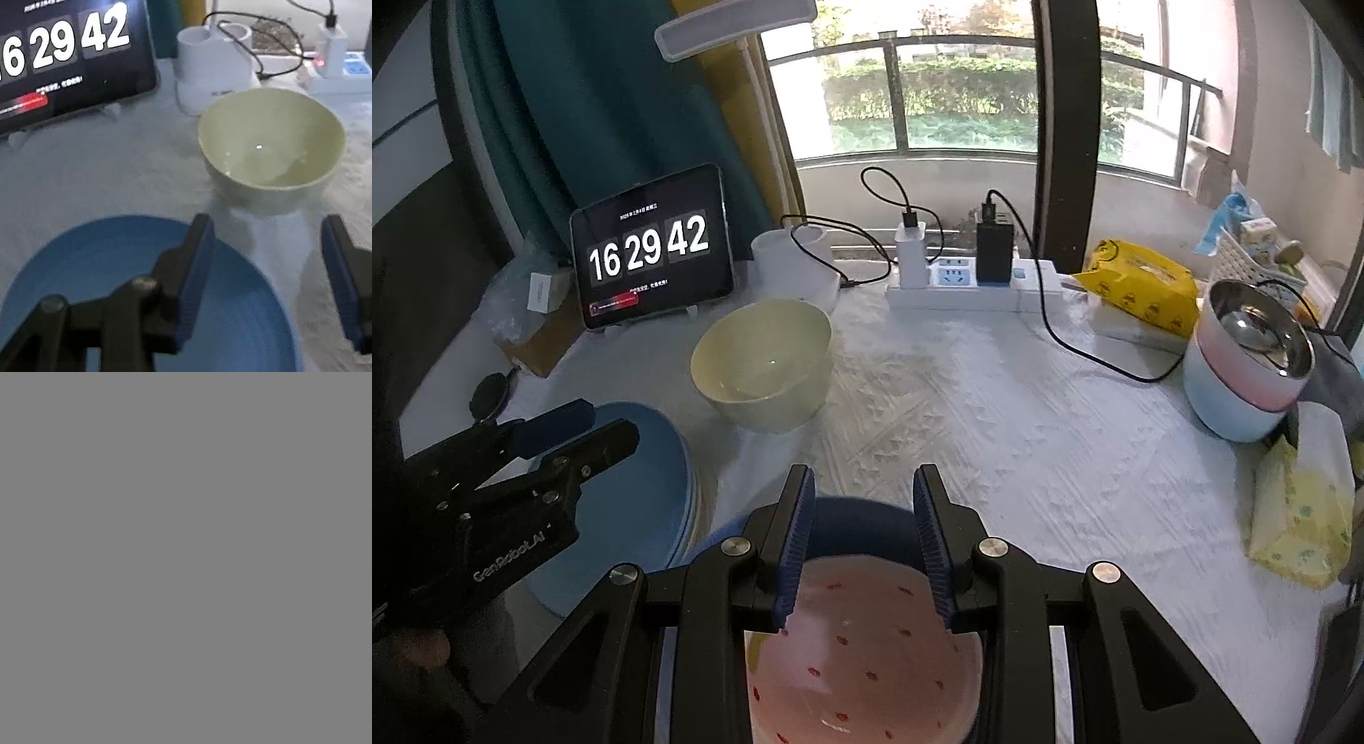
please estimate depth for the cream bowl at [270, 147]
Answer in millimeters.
Looks like 300 mm.
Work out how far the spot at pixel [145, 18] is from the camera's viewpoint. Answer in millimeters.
It's about 340 mm away.
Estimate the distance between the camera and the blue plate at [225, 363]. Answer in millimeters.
Estimated at 184 mm.
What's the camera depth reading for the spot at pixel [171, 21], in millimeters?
Somewhere near 374 mm.
